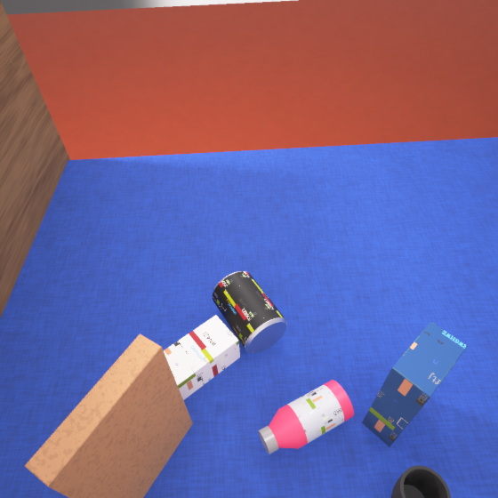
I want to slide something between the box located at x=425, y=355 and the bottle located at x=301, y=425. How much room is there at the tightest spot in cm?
1.5 centimeters

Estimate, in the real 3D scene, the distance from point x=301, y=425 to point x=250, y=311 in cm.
16.4 centimeters

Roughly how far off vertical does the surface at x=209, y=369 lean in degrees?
0 degrees

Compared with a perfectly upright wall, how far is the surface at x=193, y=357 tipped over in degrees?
90 degrees

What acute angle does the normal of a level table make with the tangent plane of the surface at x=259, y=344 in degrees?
0 degrees

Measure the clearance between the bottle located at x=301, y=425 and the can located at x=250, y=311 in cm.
9.2 centimeters

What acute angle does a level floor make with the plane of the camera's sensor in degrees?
42 degrees

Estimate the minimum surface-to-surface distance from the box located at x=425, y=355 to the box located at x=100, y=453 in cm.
22.8 centimeters

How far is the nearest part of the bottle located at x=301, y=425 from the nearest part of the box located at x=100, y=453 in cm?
9.1 centimeters

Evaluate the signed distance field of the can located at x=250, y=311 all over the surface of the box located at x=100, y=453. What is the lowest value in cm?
11.7 centimeters

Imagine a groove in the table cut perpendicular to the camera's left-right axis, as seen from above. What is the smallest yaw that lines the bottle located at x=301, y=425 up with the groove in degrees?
65 degrees

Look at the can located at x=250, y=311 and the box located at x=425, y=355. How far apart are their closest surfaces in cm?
15.7 centimeters

